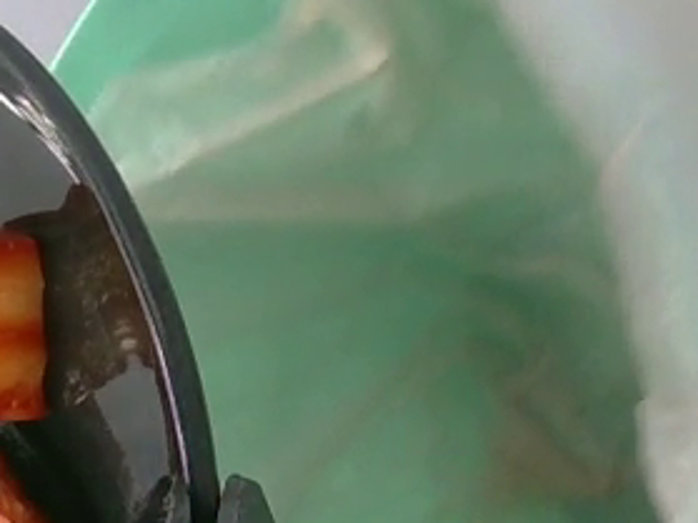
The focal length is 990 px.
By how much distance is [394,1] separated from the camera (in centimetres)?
28.2

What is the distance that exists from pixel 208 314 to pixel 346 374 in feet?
0.246

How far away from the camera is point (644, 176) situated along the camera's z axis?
166 mm

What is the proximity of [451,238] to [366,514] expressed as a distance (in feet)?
0.418

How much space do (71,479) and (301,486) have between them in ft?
0.653

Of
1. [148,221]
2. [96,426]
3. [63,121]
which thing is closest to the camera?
[63,121]

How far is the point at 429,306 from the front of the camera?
0.441 metres

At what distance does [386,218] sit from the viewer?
0.396 metres

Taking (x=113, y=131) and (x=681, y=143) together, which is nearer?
(x=681, y=143)

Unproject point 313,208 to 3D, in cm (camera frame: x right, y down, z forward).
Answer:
(-1.3, -1.9, 36.6)

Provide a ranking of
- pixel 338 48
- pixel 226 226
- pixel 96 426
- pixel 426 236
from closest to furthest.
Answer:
pixel 96 426 < pixel 338 48 < pixel 226 226 < pixel 426 236

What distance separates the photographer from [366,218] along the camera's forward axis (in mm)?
388

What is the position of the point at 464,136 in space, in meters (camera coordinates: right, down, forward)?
(0.040, -0.043, 0.361)

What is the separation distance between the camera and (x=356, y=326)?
40.8 centimetres

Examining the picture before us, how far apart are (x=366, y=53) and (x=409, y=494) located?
17.8cm

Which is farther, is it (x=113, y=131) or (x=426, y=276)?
(x=426, y=276)

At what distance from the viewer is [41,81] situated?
0.139 m

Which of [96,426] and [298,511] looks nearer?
[96,426]

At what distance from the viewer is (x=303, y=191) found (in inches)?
13.98

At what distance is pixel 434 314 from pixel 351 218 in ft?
0.265

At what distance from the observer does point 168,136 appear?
0.307m

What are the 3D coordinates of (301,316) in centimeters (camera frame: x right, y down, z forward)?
(-1.9, 2.2, 38.6)

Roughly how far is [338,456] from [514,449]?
9.1cm
